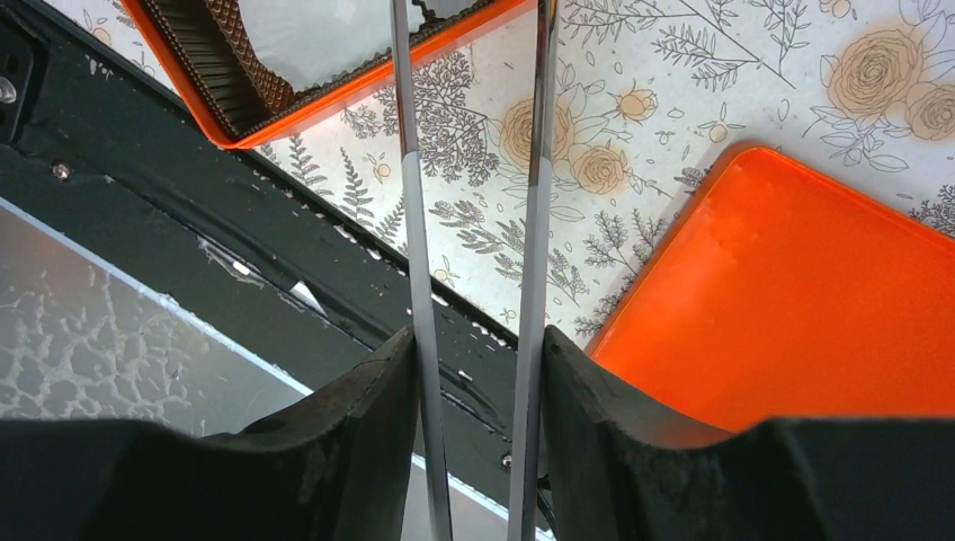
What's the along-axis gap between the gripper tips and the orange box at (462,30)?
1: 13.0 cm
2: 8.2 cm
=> 1
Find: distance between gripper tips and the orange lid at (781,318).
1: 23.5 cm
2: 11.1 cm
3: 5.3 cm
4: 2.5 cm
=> 1
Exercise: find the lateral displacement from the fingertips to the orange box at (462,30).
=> left 0.8 cm
